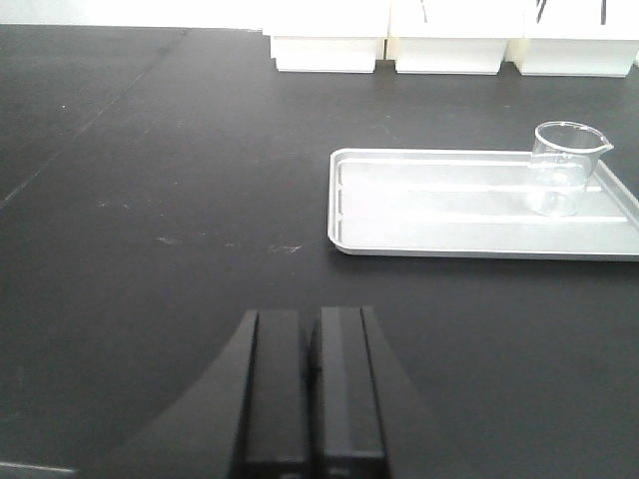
Is the camera more than 35 centimeters away from the surface at (317, 178)? Yes or no?
Answer: Yes
I need to know which is nearer the camera, the surface at (84, 44) or the surface at (432, 200). Reply in plain English.
Answer: The surface at (432, 200), it seems.
What distance is the surface at (373, 181) from the camera at? (Unit: centimeters) Reply in plain English.
Answer: Depth: 42.7 centimeters.
Tell me how far into the scene the surface at (607, 43) sits, measured from the camera. (Unit: centimeters) Reply in plain English.
Answer: Roughly 58.5 centimeters.
